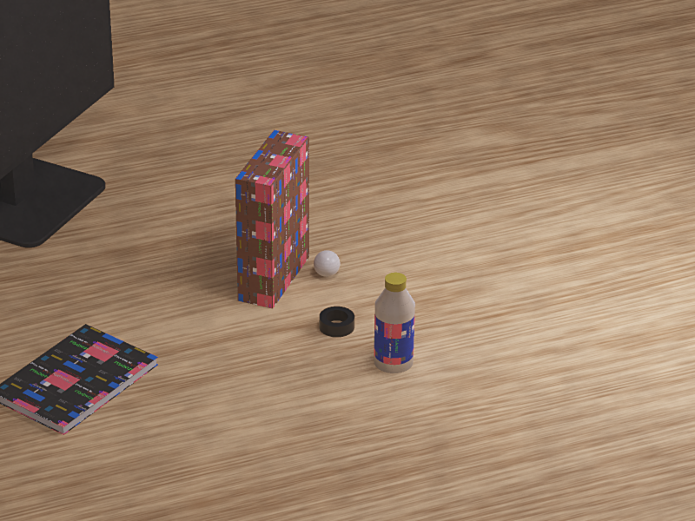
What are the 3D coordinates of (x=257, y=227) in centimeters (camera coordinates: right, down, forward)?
(-13.0, -4.7, 318.0)

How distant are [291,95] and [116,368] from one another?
840mm

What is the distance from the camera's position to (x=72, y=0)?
11.260ft

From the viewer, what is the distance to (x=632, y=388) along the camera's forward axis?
3.097 meters

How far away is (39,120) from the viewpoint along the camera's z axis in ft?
11.279

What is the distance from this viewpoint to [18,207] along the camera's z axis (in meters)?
3.458

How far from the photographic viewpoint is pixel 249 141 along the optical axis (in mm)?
3652

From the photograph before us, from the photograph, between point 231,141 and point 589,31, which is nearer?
point 231,141

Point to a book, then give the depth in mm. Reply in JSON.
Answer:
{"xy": [75, 379], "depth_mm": 3080}

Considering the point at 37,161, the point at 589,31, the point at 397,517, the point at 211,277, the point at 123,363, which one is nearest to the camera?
the point at 397,517

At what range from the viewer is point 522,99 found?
377.7 centimetres

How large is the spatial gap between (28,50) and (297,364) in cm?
66.2

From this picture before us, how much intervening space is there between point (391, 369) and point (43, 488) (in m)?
0.530

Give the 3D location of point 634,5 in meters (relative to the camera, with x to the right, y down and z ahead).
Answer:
(0.531, -0.471, 4.072)

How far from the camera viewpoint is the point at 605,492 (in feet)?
9.537

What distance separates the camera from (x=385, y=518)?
2.859 m

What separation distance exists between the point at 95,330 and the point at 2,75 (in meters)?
0.429
